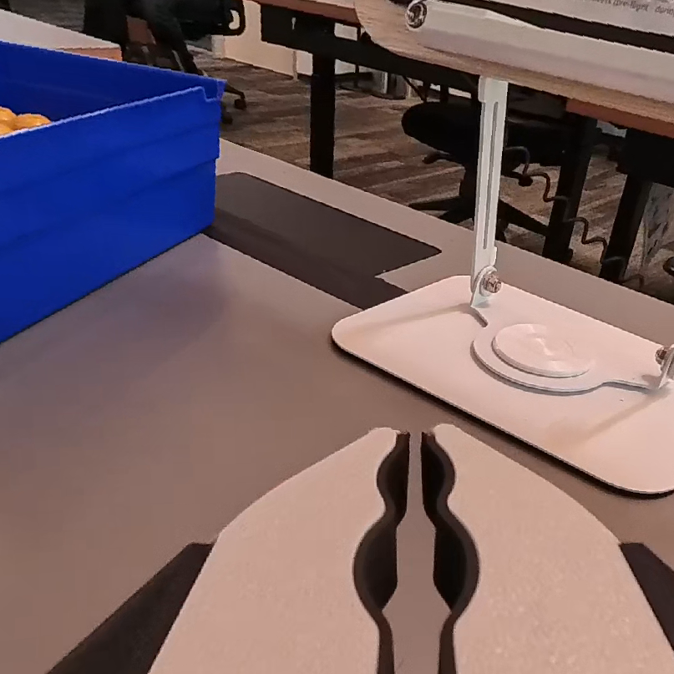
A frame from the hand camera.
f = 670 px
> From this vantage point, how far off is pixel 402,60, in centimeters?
Somewhere near 205.6 cm.
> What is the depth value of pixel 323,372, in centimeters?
Pixel 323,372 sits about 39.0 cm away.
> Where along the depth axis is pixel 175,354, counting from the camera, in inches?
Depth: 15.7 in.
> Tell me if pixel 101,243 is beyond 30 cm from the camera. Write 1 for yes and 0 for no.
1
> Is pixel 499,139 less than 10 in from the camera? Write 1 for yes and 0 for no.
0
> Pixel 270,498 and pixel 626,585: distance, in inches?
Roughly 2.1 in.
